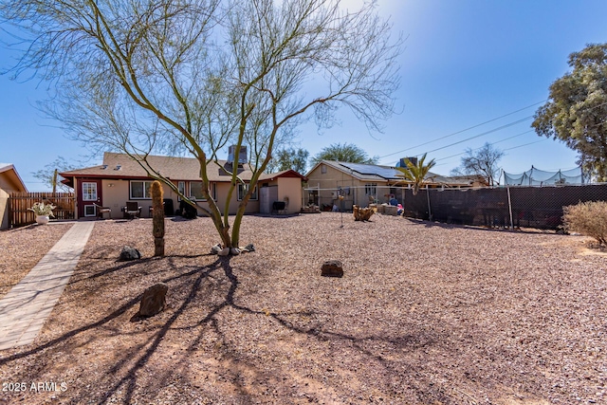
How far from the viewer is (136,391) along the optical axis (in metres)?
2.15

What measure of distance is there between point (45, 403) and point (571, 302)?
5173 millimetres

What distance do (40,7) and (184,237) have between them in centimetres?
620

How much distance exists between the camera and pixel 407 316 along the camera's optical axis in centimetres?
347

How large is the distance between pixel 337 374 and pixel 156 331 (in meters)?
1.99

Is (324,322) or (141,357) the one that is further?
(324,322)

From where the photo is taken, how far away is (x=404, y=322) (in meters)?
3.31

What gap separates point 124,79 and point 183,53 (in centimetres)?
125

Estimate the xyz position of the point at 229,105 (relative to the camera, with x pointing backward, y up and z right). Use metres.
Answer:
(-7.34, 2.35, -1.81)

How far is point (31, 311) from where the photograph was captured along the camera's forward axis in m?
3.77

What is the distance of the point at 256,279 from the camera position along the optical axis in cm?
510

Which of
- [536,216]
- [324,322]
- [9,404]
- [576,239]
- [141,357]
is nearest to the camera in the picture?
[9,404]

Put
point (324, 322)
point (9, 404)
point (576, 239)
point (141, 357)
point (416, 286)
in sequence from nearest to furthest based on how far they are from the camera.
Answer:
point (9, 404) < point (141, 357) < point (324, 322) < point (416, 286) < point (576, 239)

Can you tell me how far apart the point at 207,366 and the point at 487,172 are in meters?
40.9

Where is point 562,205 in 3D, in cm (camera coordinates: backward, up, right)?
(-913, -9, 785)

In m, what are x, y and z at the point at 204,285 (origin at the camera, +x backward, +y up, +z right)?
(-4.70, -1.30, -1.54)

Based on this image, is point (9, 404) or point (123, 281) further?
point (123, 281)

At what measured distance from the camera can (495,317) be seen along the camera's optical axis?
11.0 feet

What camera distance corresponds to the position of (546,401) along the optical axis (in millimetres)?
1990

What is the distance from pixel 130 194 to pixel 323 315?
641 inches

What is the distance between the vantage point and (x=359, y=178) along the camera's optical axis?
73.6 ft

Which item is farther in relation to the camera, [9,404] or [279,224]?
[279,224]

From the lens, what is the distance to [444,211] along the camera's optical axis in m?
13.0
